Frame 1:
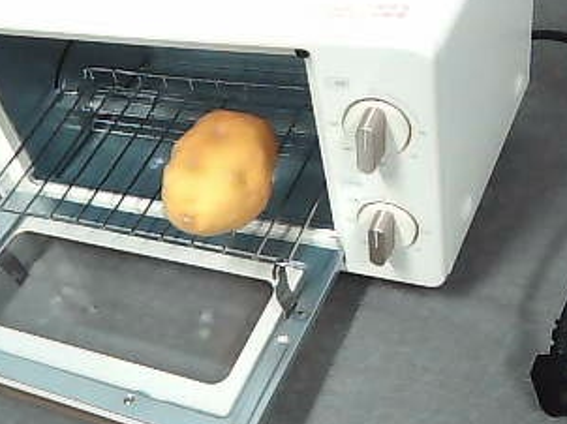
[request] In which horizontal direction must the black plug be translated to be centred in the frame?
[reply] Left.
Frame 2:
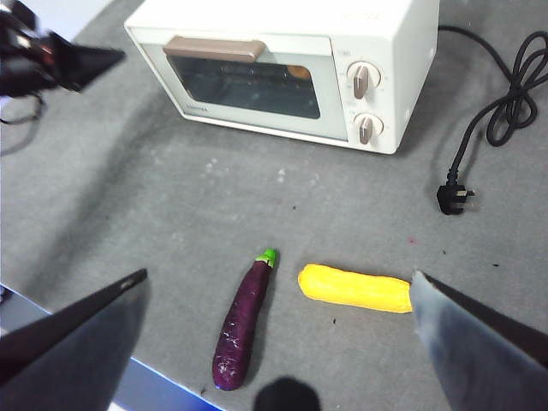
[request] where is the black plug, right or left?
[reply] Right.
